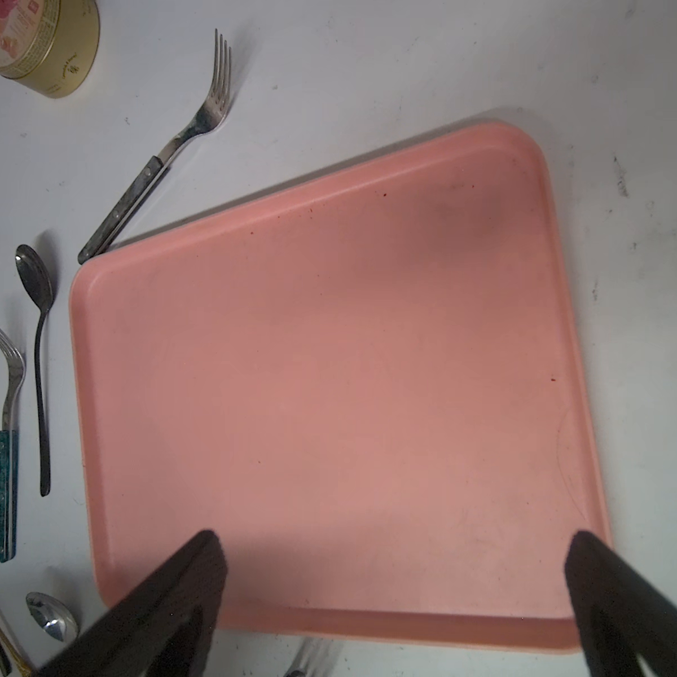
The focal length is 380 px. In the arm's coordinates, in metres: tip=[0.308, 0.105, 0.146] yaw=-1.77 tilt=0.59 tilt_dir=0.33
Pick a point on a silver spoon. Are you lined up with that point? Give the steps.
Silver spoon: pixel (33, 271)
Spot straight below the gripper: (468, 437)
Gap right in the picture ≈ -0.379 m
Gap up in the picture ≈ 0.109 m
Picture right, in the arm's axes = (cos(yaw), sin(yaw)) = (cos(-1.77), sin(-1.77)) = (-0.198, -0.980)
Picture up, in the arm's axes = (-sin(yaw), cos(yaw)) = (0.980, -0.198)
Move = gap right * picture right + gap up * picture up = -0.379 * (-0.198, -0.980) + 0.109 * (0.980, -0.198) = (0.182, 0.350) m
Goal = tip + move = (0.308, 0.105) + (0.182, 0.350) = (0.490, 0.455) m
Distance to move = sqrt(0.182^2 + 0.350^2) = 0.394 m
Lined up (within 0.02 m)? 0.394 >= 0.02, so no
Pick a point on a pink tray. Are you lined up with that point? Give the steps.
Pink tray: pixel (333, 400)
Spot straight below the gripper: (468, 437)
Gap right in the picture ≈ -0.089 m
Gap up in the picture ≈ 0.016 m
Picture right, in the arm's axes = (cos(yaw), sin(yaw)) = (cos(-1.77), sin(-1.77)) = (-0.198, -0.980)
Picture up, in the arm's axes = (-sin(yaw), cos(yaw)) = (0.980, -0.198)
Move = gap right * picture right + gap up * picture up = -0.089 * (-0.198, -0.980) + 0.016 * (0.980, -0.198) = (0.033, 0.084) m
Goal = tip + move = (0.308, 0.105) + (0.033, 0.084) = (0.341, 0.189) m
Distance to move = sqrt(0.033^2 + 0.084^2) = 0.090 m
Lined up (within 0.02 m)? 0.090 >= 0.02, so no
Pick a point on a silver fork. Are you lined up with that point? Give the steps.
Silver fork: pixel (213, 109)
Spot straight below the gripper: (468, 437)
Gap right in the picture ≈ -0.192 m
Gap up in the picture ≈ 0.217 m
Picture right, in the arm's axes = (cos(yaw), sin(yaw)) = (cos(-1.77), sin(-1.77)) = (-0.198, -0.980)
Picture up, in the arm's axes = (-sin(yaw), cos(yaw)) = (0.980, -0.198)
Move = gap right * picture right + gap up * picture up = -0.192 * (-0.198, -0.980) + 0.217 * (0.980, -0.198) = (0.251, 0.145) m
Goal = tip + move = (0.308, 0.105) + (0.251, 0.145) = (0.559, 0.250) m
Distance to move = sqrt(0.251^2 + 0.145^2) = 0.290 m
Lined up (within 0.02 m)? 0.290 >= 0.02, so no
